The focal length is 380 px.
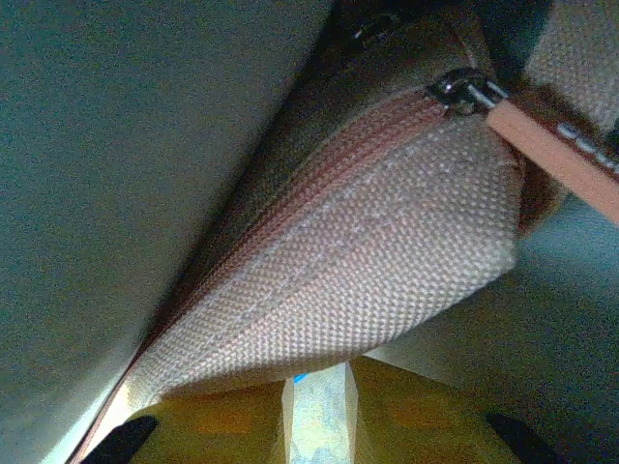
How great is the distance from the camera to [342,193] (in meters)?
0.07

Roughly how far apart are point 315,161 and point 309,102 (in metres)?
0.02

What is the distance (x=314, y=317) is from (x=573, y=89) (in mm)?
60

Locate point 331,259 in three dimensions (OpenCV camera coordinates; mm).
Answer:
(4, 4, 65)

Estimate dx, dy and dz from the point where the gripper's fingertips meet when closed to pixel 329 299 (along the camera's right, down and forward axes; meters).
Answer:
(0.001, -0.024, -0.027)

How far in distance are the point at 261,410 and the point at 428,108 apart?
0.197ft

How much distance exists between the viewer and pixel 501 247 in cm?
6.1

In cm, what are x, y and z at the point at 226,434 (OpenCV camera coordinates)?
(-1.3, 3.1, 5.9)

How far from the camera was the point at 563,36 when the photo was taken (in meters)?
0.07

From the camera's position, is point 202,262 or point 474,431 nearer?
point 474,431

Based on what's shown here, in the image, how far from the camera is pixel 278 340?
2.68 inches

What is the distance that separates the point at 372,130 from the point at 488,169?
0.02 m

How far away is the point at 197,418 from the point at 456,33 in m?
0.09

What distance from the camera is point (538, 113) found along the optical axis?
0.06 m

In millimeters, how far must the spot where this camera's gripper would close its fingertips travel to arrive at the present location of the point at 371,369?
18

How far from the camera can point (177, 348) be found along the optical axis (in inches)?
2.92

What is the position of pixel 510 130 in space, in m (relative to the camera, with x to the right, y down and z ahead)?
(0.032, -0.017, 0.061)

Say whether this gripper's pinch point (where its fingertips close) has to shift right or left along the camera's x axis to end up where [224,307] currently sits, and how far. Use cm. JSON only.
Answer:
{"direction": "left", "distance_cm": 1.8}

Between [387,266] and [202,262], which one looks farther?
[202,262]

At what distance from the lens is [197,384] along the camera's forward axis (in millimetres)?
72

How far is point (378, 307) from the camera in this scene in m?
0.07

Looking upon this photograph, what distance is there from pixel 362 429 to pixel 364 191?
0.04 m

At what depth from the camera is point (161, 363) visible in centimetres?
7.5
